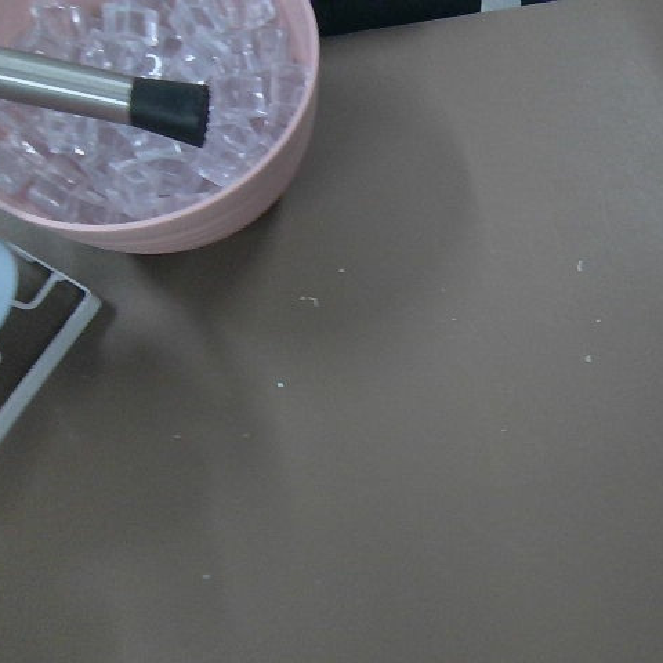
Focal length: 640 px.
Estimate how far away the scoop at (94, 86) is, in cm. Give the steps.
True size ≈ 2.2 cm
Endpoints: (89, 117), (97, 69)
Size in pixels = sqrt((97 - 89)^2 + (117 - 69)^2) = 49 px
Depth = focal length * true size / size in pixels = 640 * 2.2 / 49 = 28.7 cm
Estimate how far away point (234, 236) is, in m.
0.400
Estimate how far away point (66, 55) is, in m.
0.369
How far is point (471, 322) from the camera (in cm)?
38.3
